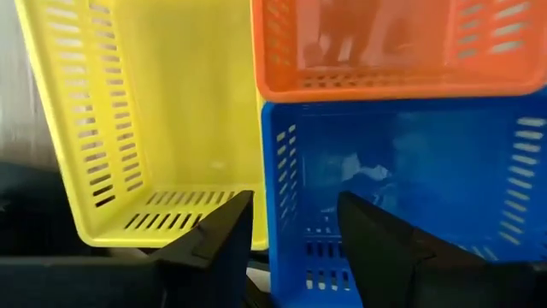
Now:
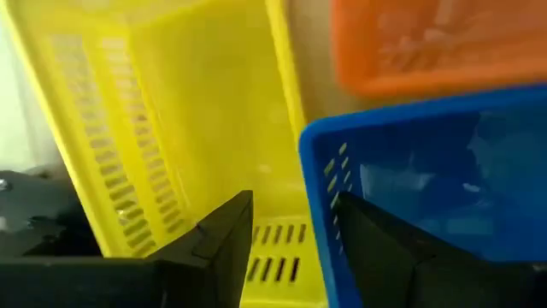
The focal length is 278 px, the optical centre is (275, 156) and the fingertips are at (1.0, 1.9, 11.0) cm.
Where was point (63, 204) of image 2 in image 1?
[10, 181]
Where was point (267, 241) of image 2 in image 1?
[209, 202]
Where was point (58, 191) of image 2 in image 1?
[5, 167]
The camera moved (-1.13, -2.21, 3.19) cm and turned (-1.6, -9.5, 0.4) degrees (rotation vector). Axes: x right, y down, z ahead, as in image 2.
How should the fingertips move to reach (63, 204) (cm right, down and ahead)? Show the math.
Match in image 1: (10, 181)
Lens distortion: small
With the camera's turn undone = (10, 181) rotated by (1.6, 9.5, -0.4) degrees = (87, 172)
Parallax in y = 172 - 204 = -32 px
Pixels from centre = 172 - 156 = 16 px
Depth = (focal length * move down - pixels from centre * move ahead) / parallax = (278 * (-2.21) - 16 * 3.19) / (-32) = (-614.38 - 51.04) / (-32) = -665.42 / (-32) = 20.8 cm
Right of the camera ≈ -16.1 cm
Down from the camera ≈ 3.7 cm
Offset = (right, down, depth) - fingertips = (-16.1, 3.7, 20.8) - (1.0, 1.9, 11.0) = (-17.1, 1.8, 9.8) cm
Between the fingers? no
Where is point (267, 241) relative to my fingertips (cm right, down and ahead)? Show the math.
Match in image 1: (209, 202)
Lens distortion: small
With the camera's turn undone = (209, 202) rotated by (1.6, 9.5, -0.4) degrees = (257, 193)
Parallax in y = 193 - 241 = -48 px
Pixels from centre = 193 - 156 = 37 px
Depth = (focal length * move down - pixels from centre * move ahead) / parallax = (278 * (-2.21) - 37 * 3.19) / (-48) = (-614.38 - 118.03) / (-48) = -732.41 / (-48) = 15.3 cm
Right of the camera = (x - centre x) * depth / focal length = (267 - 275) * 15.3 / 278 = -0.4 cm
Down from the camera = (y - centre y) * depth / focal length = (241 - 156) * 15.3 / 278 = 4.7 cm
Offset = (right, down, depth) - fingertips = (-0.4, 4.7, 15.3) - (1.0, 1.9, 11.0) = (-1.4, 2.8, 4.3) cm
Between the fingers? no
